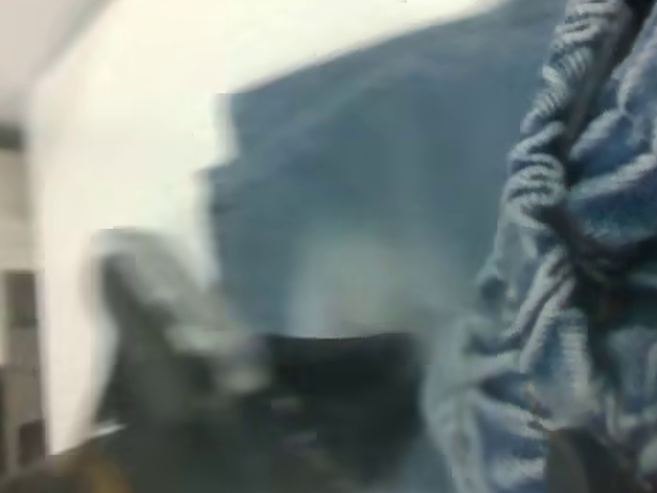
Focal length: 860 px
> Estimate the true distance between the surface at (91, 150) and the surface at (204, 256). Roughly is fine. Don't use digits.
Two hundred forty-five millimetres
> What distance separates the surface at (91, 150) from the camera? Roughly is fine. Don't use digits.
Seven hundred sixty-one millimetres
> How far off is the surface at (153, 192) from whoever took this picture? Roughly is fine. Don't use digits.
Six hundred forty-four millimetres
